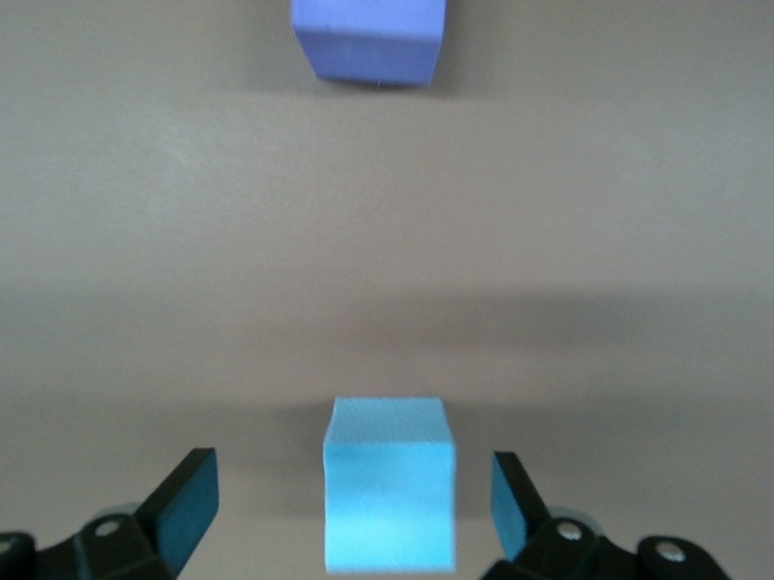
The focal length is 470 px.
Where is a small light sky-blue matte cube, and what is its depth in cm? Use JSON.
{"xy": [390, 498], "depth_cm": 21.0}
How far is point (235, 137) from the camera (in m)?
0.240
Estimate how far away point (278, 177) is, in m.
0.243
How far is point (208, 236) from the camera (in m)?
0.247
